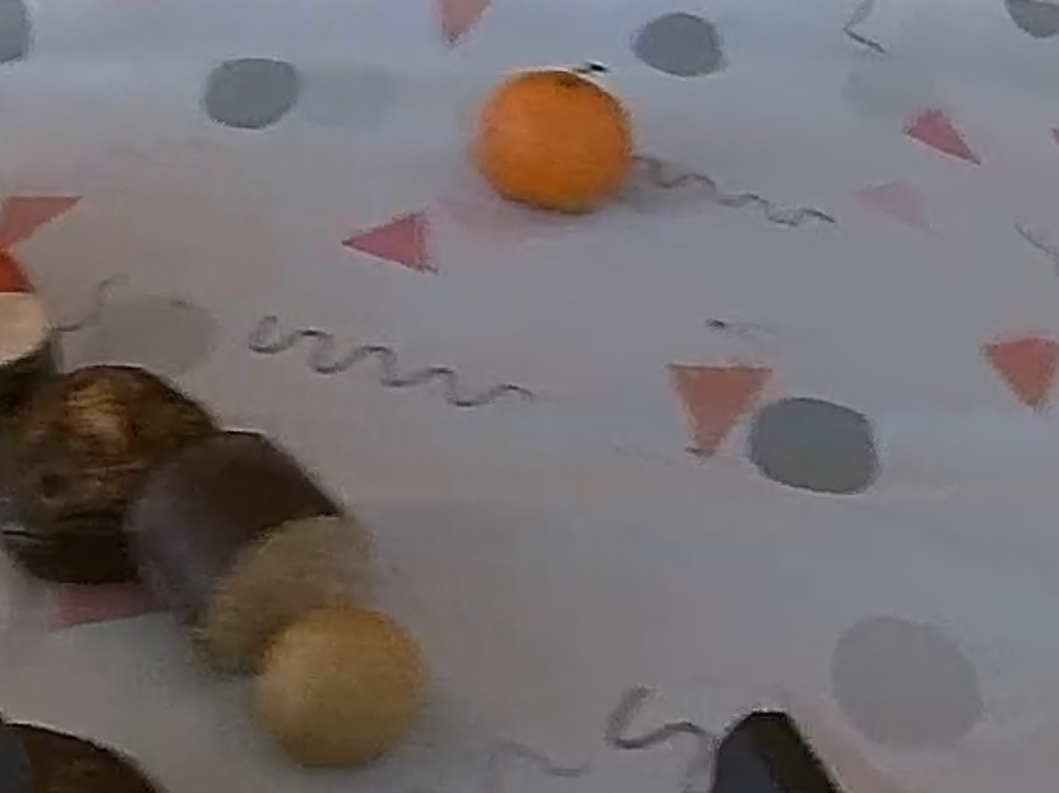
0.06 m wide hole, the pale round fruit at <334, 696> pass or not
Yes.
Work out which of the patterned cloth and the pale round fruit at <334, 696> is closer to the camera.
The pale round fruit.
